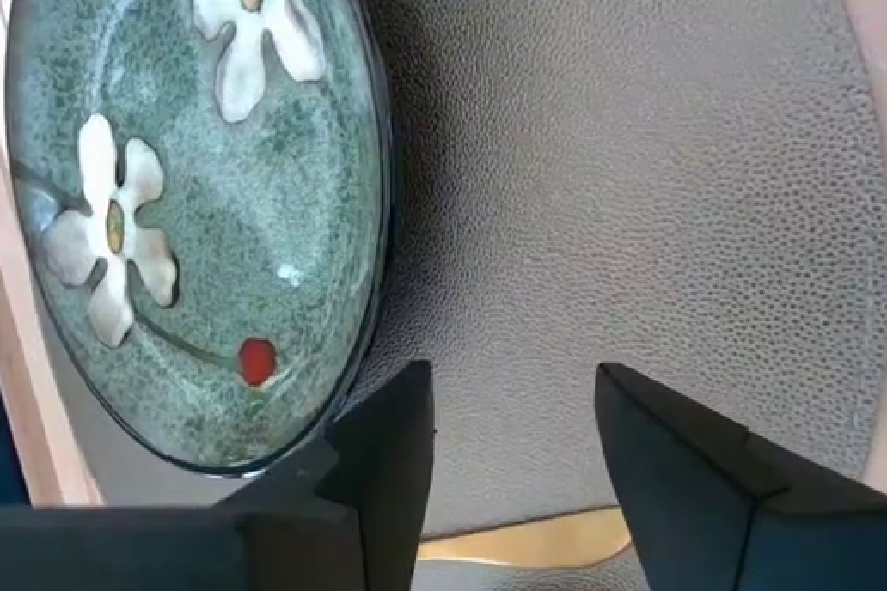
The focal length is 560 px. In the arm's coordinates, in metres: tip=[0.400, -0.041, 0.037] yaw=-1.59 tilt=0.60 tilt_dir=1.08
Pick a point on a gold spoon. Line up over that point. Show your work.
Gold spoon: at (561, 542)
Where the gripper would land: (592, 351)
Gap right in the picture ~ -0.009 m
Gap up in the picture ~ -0.056 m
Picture right, in the arm's axes = (cos(yaw), sin(yaw)) = (cos(-1.59), sin(-1.59)) = (-0.019, -1.000)
Picture up, in the arm's axes = (-sin(yaw), cos(yaw)) = (1.000, -0.019)
Move = gap right * picture right + gap up * picture up = -0.009 * (-0.019, -1.000) + (-0.056) * (1.000, -0.019) = (-0.056, 0.010) m
Goal = tip + move = (0.400, -0.041) + (-0.056, 0.010) = (0.344, -0.031) m
Distance to move = sqrt((-0.056)**2 + 0.010**2) = 0.057 m
Lined up before moving (within 0.02 m)? 0.057 >= 0.02, so no
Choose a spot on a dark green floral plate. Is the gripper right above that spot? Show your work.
Dark green floral plate: at (239, 155)
Where the gripper would land: (592, 351)
Gap right in the picture ~ -0.118 m
Gap up in the picture ~ 0.057 m
Picture right, in the arm's axes = (cos(yaw), sin(yaw)) = (cos(-1.59), sin(-1.59)) = (-0.019, -1.000)
Picture up, in the arm's axes = (-sin(yaw), cos(yaw)) = (1.000, -0.019)
Move = gap right * picture right + gap up * picture up = -0.118 * (-0.019, -1.000) + 0.057 * (1.000, -0.019) = (0.059, 0.117) m
Goal = tip + move = (0.400, -0.041) + (0.059, 0.117) = (0.459, 0.076) m
Distance to move = sqrt(0.059**2 + 0.117**2) = 0.131 m
Lined up (within 0.02 m)? 0.131 >= 0.02, so no
